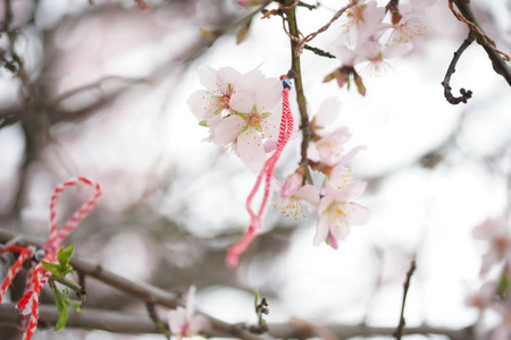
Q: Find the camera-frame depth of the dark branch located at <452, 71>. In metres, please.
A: It's about 0.286m away.
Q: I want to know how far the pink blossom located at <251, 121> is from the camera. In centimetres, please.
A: Maybe 30.7cm.
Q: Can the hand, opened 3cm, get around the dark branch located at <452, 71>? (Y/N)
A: Y
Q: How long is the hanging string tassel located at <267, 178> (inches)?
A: Best guess, 3.1in.
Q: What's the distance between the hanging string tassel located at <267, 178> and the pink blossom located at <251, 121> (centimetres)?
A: The distance is about 3.2cm.
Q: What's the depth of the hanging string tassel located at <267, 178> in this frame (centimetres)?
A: Estimated at 28.9cm.
